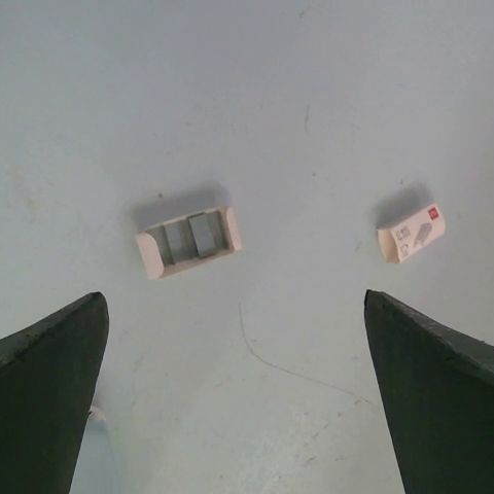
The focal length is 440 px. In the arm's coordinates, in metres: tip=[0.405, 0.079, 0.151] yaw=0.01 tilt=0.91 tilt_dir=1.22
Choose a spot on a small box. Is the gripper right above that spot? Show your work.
Small box: at (415, 231)
Going straight down, the gripper lands at: (151, 268)
Gap right in the image: about 0.207 m
Gap up in the image: about 0.020 m
Image right, in the arm's axes = (cos(yaw), sin(yaw)) = (cos(0.01), sin(0.01)) = (1.000, 0.010)
Image up, in the arm's axes = (-sin(yaw), cos(yaw)) = (-0.010, 1.000)
Move = gap right * image right + gap up * image up = 0.207 * (1.000, 0.010) + 0.020 * (-0.010, 1.000) = (0.207, 0.022) m
Target = tip + move = (0.405, 0.079) + (0.207, 0.022) = (0.612, 0.101) m
Length of the move = sqrt(0.207^2 + 0.022^2) = 0.208 m
Lined up (within 0.02 m)? 0.208 >= 0.02, so no
